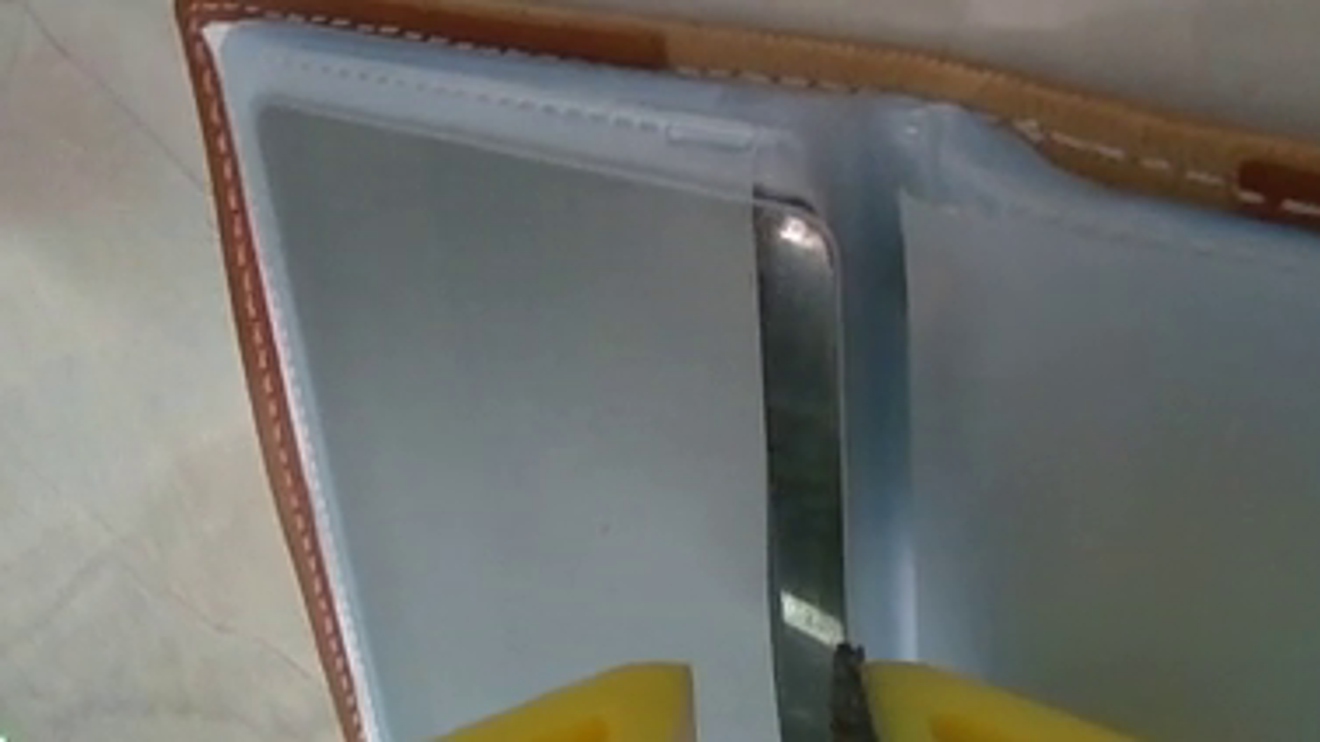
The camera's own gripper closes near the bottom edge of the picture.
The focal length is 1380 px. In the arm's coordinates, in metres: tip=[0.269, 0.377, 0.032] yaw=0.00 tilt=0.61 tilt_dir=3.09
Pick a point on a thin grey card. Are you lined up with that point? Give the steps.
Thin grey card: at (800, 421)
Where the gripper would land, going straight down: (831, 664)
Gap right in the image ≈ -0.002 m
Gap up in the image ≈ 0.020 m
Image right, in the arm's axes = (cos(yaw), sin(yaw)) = (cos(0.00), sin(0.00)) = (1.000, 0.000)
Image up, in the arm's axes = (-sin(yaw), cos(yaw)) = (0.000, 1.000)
Move = gap right · image right + gap up · image up = -0.002 · (1.000, 0.000) + 0.020 · (0.000, 1.000) = (-0.002, 0.020) m
Target = tip + move = (0.269, 0.377) + (-0.002, 0.020) = (0.267, 0.397) m
Length of the move = √((-0.002)² + 0.020²) = 0.02010 m
Lined up (within 0.02 m)? 0.02010 ≥ 0.02, so no
